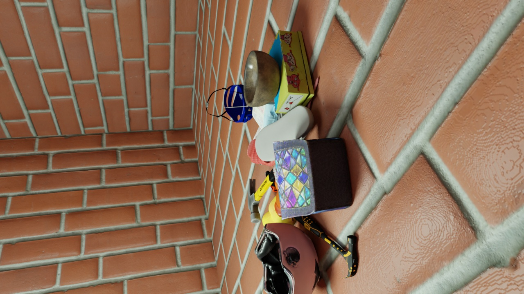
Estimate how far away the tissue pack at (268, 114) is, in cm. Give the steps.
Edges: (252, 116), (275, 104)
Real size ≈ 8.8 cm
Size in pixels = √((275 − 252)² + (116 − 104)²) = 26 px
Focal length ≈ 380 px
Distance from the camera = focal length × real size ÷ size in pixels = 380 × 8.8 ÷ 26 = 128.6 cm
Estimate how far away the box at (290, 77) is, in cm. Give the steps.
Edges: (279, 30), (287, 112)
Real size ≈ 24.2 cm
Size in pixels = √((287 − 279)² + (112 − 30)²) = 82 px
Distance from the camera = focal length × real size ÷ size in pixels = 380 × 24.2 ÷ 82 = 112.1 cm
